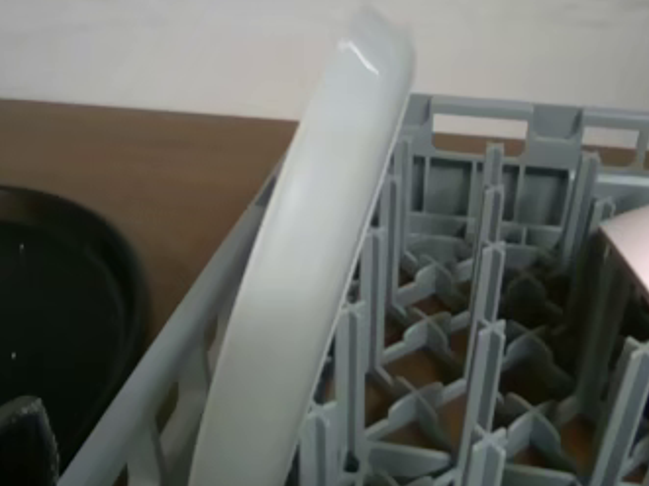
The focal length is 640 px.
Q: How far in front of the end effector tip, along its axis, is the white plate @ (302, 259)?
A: 5.0 cm.
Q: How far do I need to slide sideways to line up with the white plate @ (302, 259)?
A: Left: 1.1 cm.
